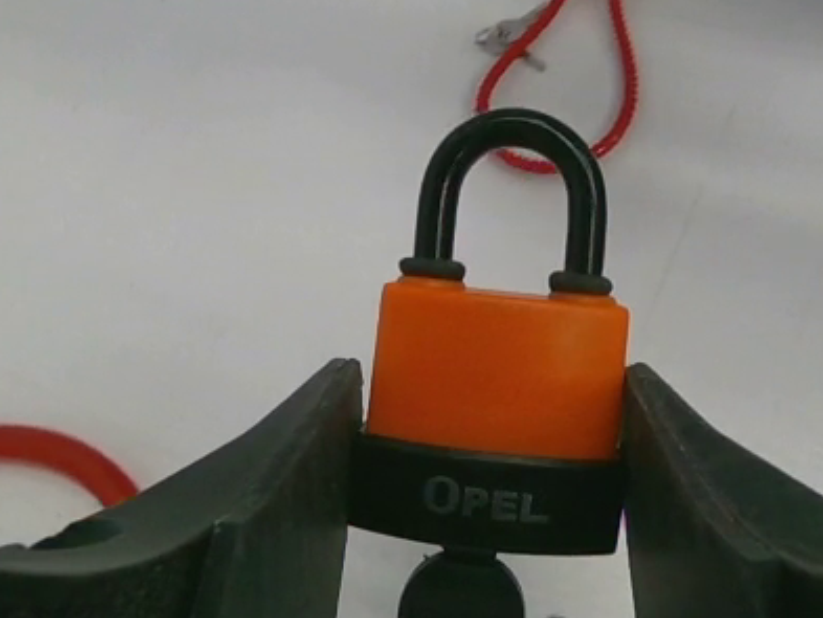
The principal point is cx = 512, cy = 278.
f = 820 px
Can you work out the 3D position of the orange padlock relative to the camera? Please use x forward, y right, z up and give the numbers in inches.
(5.0, -0.1, -1.1)

